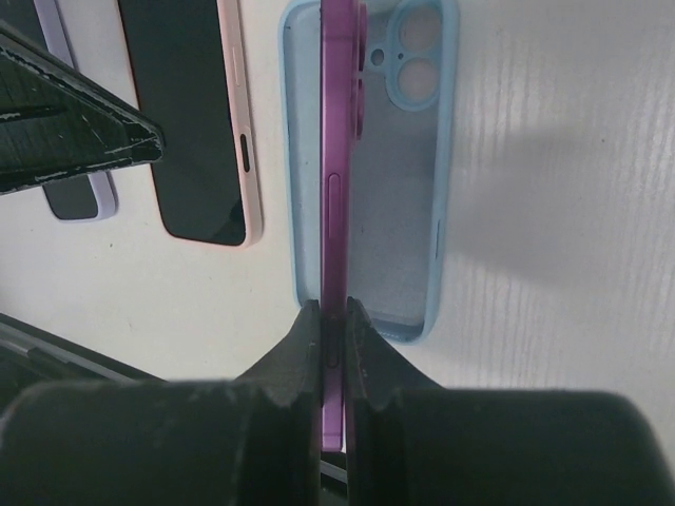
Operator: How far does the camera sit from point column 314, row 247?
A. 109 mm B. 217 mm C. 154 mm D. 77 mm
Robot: B.
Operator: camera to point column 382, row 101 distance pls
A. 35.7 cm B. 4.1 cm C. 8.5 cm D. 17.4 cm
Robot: D.
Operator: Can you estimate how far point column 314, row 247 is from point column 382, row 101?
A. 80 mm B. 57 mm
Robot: A.
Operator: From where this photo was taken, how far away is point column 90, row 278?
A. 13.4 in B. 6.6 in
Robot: A.
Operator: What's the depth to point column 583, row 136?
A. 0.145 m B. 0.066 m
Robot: A.
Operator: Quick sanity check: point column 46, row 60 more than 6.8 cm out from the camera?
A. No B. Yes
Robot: B.
